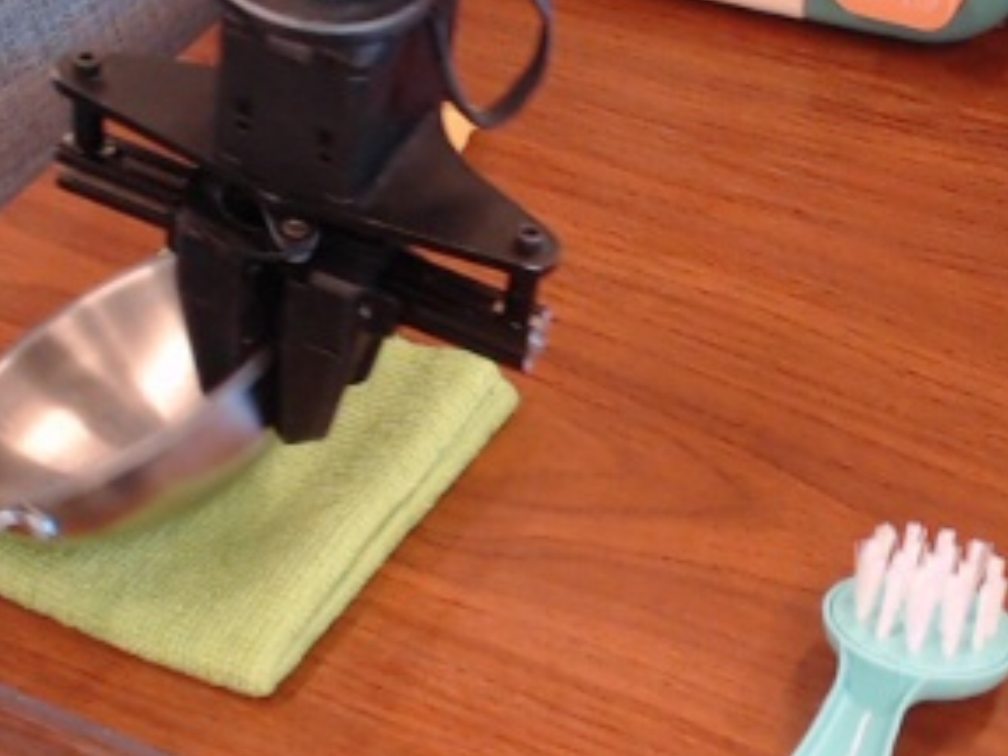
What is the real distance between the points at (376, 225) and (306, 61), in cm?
3.6
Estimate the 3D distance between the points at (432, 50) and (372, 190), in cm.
3.0
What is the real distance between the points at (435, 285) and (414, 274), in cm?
0.5
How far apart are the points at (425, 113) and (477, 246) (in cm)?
3.8
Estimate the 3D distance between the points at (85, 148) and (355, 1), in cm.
8.7
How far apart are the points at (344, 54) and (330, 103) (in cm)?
1.2
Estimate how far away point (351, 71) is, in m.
0.376
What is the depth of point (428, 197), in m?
0.407
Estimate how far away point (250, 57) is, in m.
0.382
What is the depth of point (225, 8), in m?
0.376
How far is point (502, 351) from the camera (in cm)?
41.9
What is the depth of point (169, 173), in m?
0.422
